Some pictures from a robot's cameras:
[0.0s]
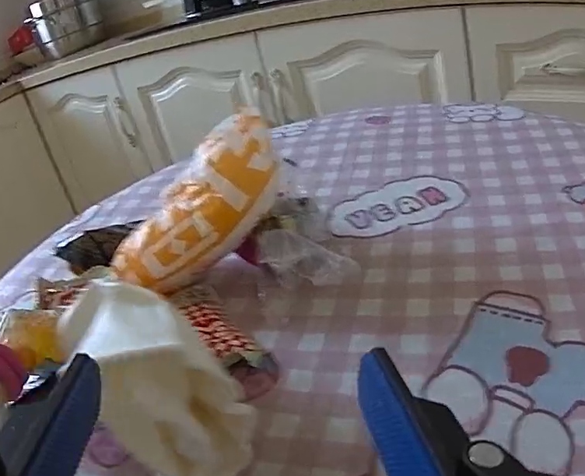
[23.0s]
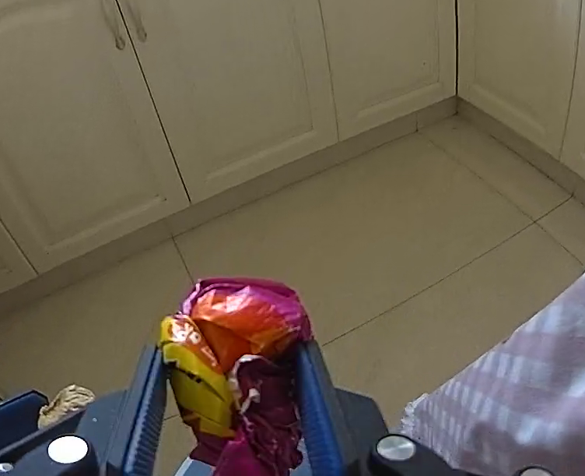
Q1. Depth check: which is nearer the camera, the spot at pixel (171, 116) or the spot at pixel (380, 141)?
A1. The spot at pixel (171, 116).

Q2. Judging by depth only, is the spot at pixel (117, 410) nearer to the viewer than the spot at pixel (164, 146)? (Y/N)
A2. Y.

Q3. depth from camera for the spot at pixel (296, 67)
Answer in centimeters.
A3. 107.3 cm.

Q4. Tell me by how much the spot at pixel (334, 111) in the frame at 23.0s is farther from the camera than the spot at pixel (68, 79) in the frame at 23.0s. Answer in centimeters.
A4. 36.5 cm.

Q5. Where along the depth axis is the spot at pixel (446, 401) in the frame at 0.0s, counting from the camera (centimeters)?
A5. 17.8 cm.

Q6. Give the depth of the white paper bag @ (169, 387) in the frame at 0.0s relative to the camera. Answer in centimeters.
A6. 15.6 cm.

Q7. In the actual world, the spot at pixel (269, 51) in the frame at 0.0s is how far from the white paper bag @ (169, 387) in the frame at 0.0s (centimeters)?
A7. 85.8 cm.

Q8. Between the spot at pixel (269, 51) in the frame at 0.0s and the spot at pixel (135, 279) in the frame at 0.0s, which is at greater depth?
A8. The spot at pixel (269, 51) in the frame at 0.0s.

